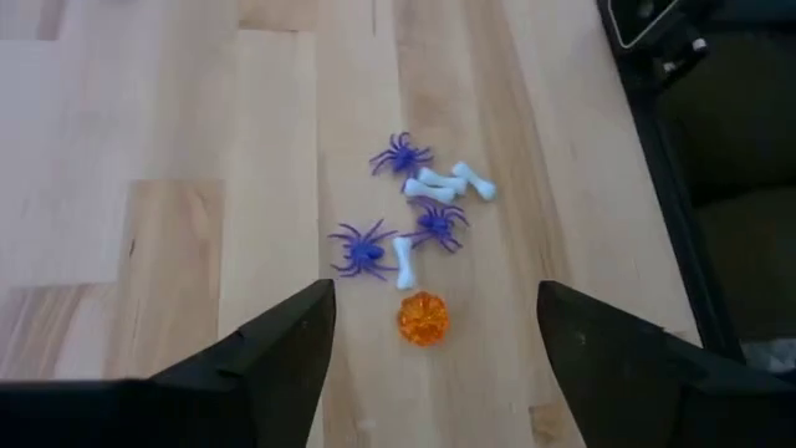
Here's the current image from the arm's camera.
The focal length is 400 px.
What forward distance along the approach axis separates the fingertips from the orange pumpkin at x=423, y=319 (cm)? 5.5 centimetres
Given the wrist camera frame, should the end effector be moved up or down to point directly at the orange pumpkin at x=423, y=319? down
